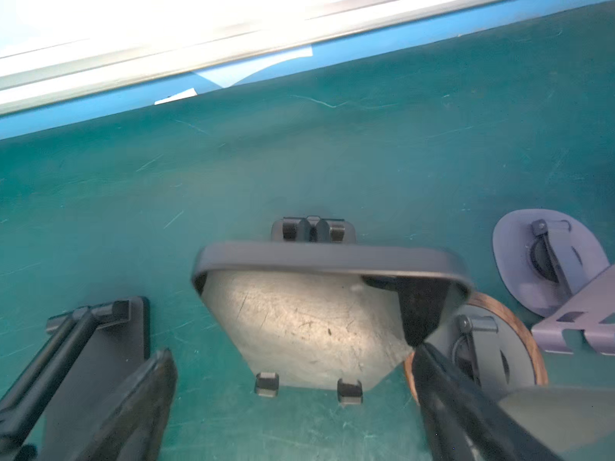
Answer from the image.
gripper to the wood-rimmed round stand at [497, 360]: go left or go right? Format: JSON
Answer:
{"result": "right"}
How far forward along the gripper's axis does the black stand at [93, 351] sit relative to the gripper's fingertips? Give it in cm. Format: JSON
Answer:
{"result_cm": 7.0}
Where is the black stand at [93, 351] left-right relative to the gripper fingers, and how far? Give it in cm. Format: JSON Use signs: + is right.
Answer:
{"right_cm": -14.5}
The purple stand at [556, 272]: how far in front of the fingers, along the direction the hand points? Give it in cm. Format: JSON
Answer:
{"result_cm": 9.7}
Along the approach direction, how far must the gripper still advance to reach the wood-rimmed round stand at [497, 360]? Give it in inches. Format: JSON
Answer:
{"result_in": 2.0}
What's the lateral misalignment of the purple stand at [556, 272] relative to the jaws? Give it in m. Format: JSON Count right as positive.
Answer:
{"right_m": 0.203}
